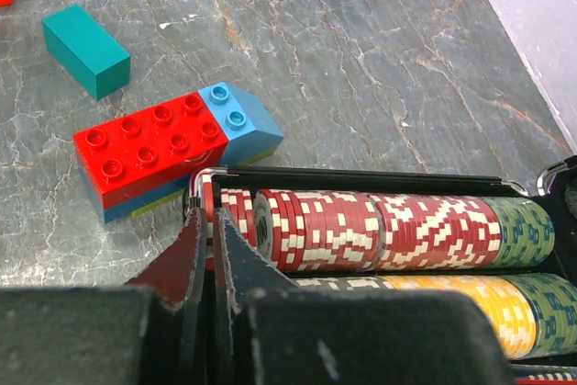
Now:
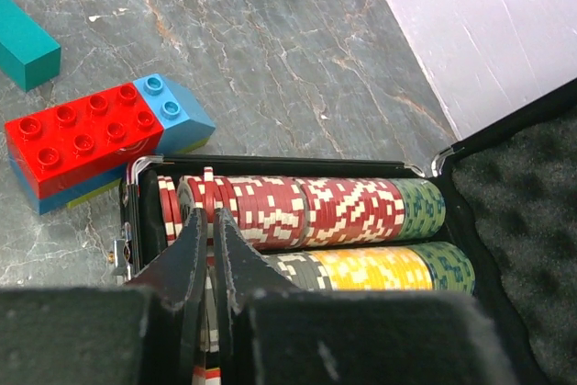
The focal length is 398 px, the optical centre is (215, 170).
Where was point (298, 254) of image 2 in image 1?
[371, 278]
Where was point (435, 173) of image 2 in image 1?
[541, 191]
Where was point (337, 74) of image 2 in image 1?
[421, 77]
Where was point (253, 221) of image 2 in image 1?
[321, 241]
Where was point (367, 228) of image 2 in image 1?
[453, 253]
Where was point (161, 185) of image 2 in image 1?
[224, 198]
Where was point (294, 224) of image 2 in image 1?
[367, 246]
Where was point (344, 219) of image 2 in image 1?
[426, 242]
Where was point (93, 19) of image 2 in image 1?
[163, 27]
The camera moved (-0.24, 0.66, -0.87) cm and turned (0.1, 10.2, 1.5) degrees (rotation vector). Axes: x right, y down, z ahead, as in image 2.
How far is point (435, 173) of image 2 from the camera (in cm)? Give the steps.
In image 1: (541, 191)
Lens distortion: small
Without the rotation = (541, 191) rotated by (-0.1, -10.2, -1.5) degrees = (437, 183)
Shift in y = 183 − 173 = 10 px
Pixels from centre = 183 − 170 = 13 px
Depth = (focal length × move down − pixels from centre × move ahead) ÷ shift = (398 × 0.66 − 13 × (-0.87)) ÷ 10 = (262.68 − (-11.31)) ÷ 10 = 273.99 ÷ 10 = 27.4 cm
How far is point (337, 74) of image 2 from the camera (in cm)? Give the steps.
In image 1: (421, 77)
Lens distortion: small
Without the rotation = (421, 77) rotated by (-0.1, -10.2, -1.5) degrees = (336, 80)
Shift in y = 80 − 74 = 6 px, too small to triangulate
Depth ≈ 34.7 cm
